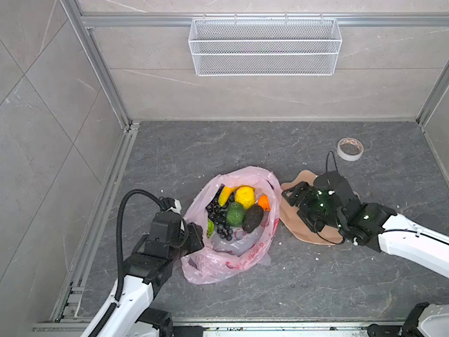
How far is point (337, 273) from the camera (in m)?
0.86
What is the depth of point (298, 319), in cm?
80.4
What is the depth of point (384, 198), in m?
1.01
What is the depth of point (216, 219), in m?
0.94
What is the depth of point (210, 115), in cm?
125.7
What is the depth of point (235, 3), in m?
0.91
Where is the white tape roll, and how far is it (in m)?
(344, 155), 1.109 m
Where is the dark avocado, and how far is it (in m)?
(253, 215), 0.922 m
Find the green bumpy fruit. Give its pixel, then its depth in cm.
(236, 213), 91.3 cm
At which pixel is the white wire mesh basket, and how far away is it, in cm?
(306, 52), 89.3 cm
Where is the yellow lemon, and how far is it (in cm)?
(246, 195), 95.5 cm
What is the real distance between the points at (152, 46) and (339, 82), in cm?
65.4
